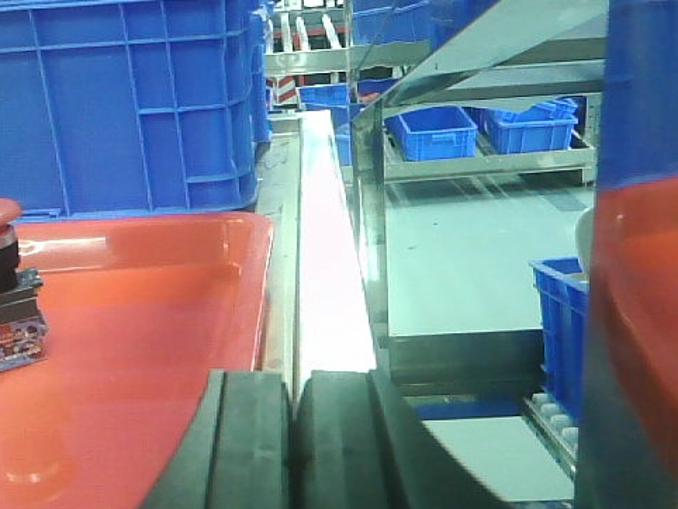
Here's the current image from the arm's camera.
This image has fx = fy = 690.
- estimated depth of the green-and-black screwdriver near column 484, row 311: No green-and-black screwdriver visible.
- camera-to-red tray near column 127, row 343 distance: 34.5 centimetres.
